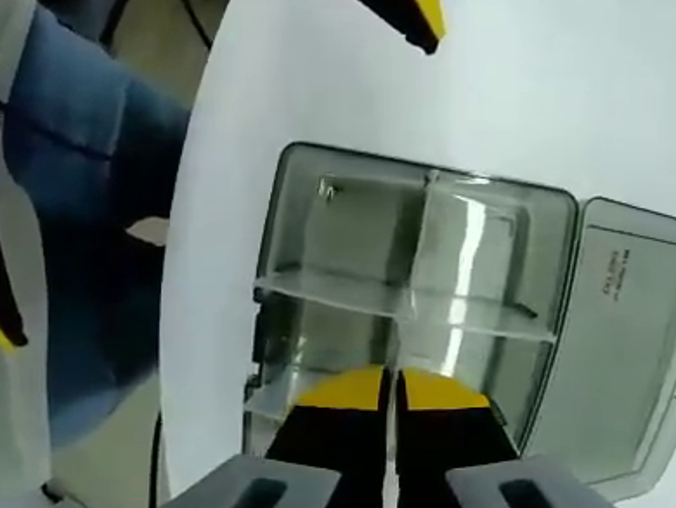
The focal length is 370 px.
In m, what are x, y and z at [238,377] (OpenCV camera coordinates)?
(-0.057, 0.070, 0.194)

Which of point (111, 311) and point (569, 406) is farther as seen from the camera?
point (111, 311)

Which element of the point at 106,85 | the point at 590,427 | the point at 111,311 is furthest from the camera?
the point at 111,311

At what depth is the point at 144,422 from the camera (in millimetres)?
1103

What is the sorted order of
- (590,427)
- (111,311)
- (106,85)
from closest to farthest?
(590,427), (106,85), (111,311)

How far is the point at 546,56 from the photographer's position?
0.503 ft

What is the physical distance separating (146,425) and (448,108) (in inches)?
55.33

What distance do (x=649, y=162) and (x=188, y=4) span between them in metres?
1.359

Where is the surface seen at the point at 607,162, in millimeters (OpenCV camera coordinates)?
(143, -45, 152)

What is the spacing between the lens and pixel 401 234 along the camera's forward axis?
0.567ft

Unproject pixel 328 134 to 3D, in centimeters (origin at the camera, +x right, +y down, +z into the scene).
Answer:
(-0.5, -6.0, 17.7)

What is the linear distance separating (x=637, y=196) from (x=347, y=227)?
161mm

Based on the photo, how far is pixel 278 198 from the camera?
0.135 meters

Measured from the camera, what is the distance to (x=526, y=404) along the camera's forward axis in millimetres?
132

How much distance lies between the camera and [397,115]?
6.71 inches

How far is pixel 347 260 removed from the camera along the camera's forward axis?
0.584 ft

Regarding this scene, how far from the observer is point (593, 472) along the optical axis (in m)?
0.143

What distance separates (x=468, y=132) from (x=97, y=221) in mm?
315

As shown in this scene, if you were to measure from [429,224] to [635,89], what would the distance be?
0.152m

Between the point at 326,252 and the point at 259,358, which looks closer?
the point at 259,358

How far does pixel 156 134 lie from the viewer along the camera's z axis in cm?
34.3

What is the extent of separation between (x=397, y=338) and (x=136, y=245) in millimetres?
341
